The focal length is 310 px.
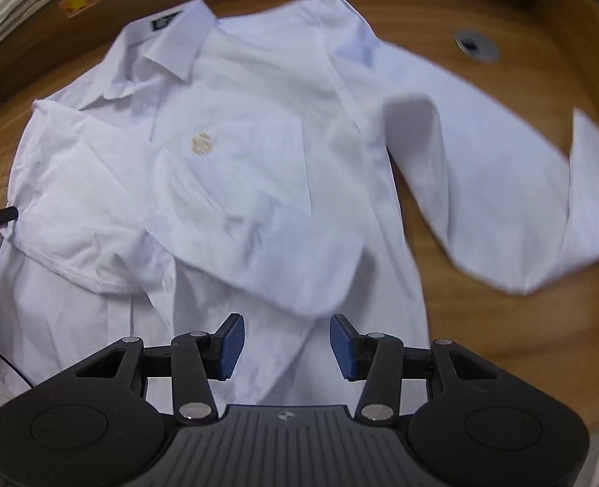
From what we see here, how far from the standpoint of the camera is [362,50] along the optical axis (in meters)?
0.229

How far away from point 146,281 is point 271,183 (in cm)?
11.2

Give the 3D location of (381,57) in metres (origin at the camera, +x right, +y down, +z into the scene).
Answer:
(0.076, -0.168, 0.239)

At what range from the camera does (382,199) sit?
0.191 m

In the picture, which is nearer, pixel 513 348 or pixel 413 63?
pixel 513 348

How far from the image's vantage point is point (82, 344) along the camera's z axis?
0.658 feet

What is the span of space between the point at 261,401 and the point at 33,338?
228 millimetres

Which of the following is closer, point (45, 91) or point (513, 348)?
point (513, 348)

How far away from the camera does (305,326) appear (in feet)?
0.606

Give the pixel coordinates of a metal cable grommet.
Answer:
(476,45)

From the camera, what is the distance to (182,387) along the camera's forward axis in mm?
62

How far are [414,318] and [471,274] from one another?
0.171 feet

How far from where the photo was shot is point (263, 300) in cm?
19.1

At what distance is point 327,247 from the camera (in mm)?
194

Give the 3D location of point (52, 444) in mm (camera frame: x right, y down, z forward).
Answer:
(-44, 36, 34)

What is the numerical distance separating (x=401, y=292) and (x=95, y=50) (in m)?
0.513

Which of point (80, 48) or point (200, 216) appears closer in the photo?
point (200, 216)

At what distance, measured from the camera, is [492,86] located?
0.217m

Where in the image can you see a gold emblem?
(201, 144)
